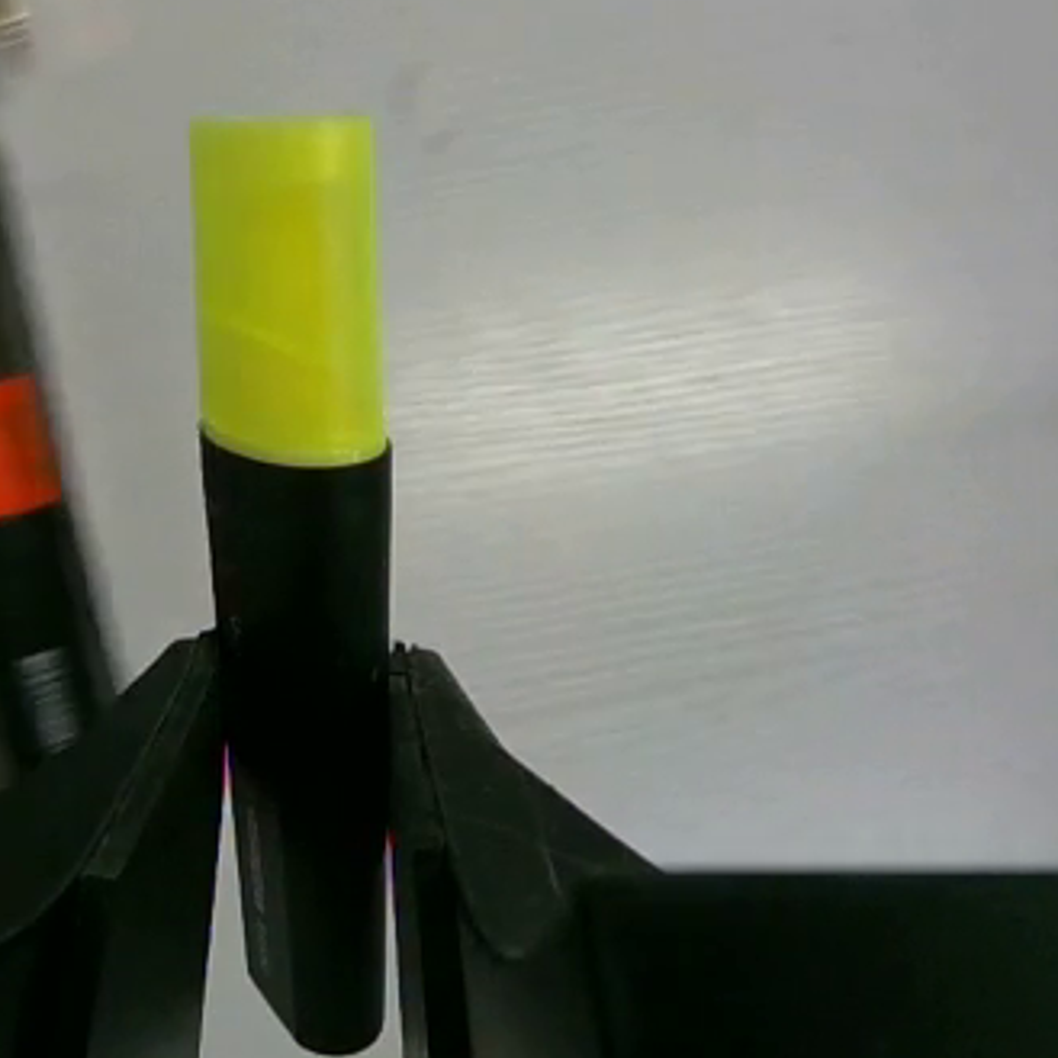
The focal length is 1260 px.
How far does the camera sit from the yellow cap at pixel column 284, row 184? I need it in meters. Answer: 0.110 m.
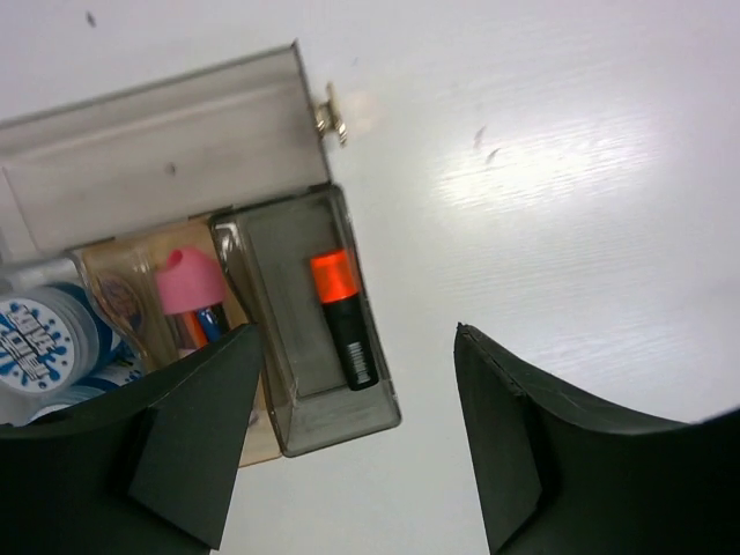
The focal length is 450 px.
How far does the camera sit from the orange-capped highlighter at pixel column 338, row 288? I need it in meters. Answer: 0.319 m.
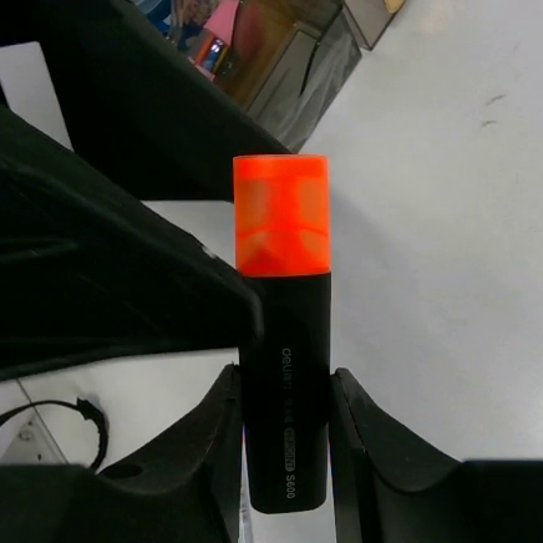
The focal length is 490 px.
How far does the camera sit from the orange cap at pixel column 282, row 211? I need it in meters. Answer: 0.129 m.
